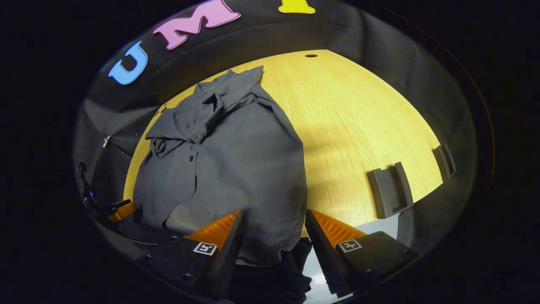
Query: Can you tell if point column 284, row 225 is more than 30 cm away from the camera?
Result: Nope.
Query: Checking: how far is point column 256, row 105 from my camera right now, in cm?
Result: Roughly 28 cm.
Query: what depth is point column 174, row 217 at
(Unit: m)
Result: Roughly 0.18 m.
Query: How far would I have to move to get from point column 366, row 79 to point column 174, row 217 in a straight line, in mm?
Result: Roughly 580 mm.
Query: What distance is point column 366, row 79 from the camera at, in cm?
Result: Roughly 24 cm.
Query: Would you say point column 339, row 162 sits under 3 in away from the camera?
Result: Nope.
